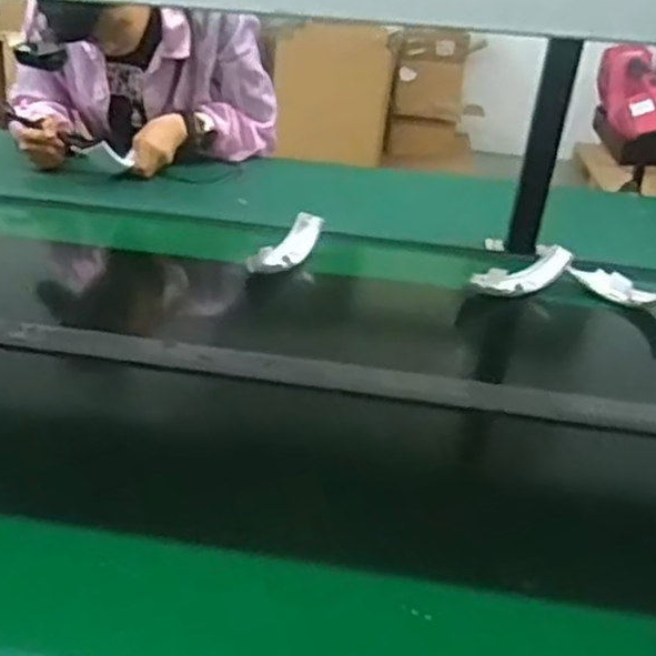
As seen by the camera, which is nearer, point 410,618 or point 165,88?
point 410,618

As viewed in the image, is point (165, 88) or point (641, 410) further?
point (165, 88)

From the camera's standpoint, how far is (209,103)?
155.2 centimetres

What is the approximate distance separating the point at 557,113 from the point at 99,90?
861 mm

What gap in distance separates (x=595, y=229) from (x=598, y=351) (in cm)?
55.3

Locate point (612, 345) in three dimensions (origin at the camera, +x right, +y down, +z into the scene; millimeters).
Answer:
(392, 27, 1175)

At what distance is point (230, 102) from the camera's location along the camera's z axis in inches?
62.26

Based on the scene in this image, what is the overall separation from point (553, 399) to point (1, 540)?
0.582 m

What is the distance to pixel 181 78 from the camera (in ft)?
4.935

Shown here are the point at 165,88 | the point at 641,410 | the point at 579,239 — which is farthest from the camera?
the point at 579,239

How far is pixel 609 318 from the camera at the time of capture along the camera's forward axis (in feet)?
3.834

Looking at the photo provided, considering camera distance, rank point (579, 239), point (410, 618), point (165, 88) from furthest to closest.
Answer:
1. point (579, 239)
2. point (165, 88)
3. point (410, 618)

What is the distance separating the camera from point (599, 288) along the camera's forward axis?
1193 mm

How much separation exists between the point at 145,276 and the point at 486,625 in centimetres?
137.1

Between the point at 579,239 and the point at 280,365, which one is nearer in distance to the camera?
the point at 280,365

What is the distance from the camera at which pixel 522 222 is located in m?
1.292

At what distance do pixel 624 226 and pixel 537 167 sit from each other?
48.0 cm

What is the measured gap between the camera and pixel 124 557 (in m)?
0.609

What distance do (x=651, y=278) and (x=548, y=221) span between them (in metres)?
0.527

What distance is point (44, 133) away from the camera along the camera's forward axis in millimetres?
1433

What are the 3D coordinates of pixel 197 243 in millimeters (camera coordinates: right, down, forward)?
(-249, -158, 1552)

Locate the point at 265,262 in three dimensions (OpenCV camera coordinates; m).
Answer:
(-0.089, -0.091, 1.170)

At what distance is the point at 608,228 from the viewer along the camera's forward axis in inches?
65.62
